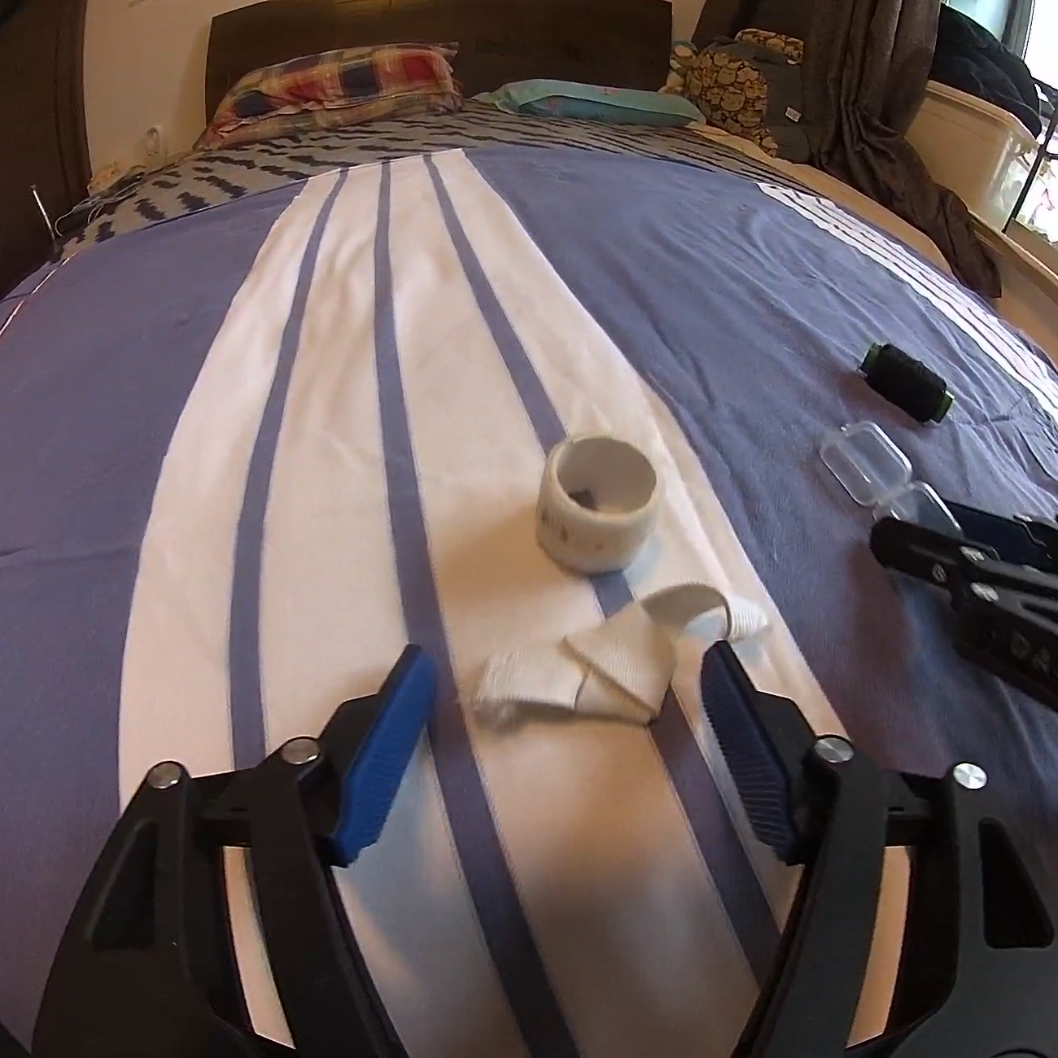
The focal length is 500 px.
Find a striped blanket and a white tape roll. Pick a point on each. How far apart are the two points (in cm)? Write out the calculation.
Striped blanket: at (242, 453), depth ≈ 15.7 cm
White tape roll: at (580, 472), depth ≈ 14.1 cm
Gap across the image ≈ 12.6 cm
Depth gap = 15.7 - 14.1 = 1.6 cm
Distance = √(gap across the image² + depth gap²) = √(12.6² + 1.6²) = 12.7 cm
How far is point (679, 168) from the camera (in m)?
0.57
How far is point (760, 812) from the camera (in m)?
0.07
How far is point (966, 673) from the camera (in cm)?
12.7
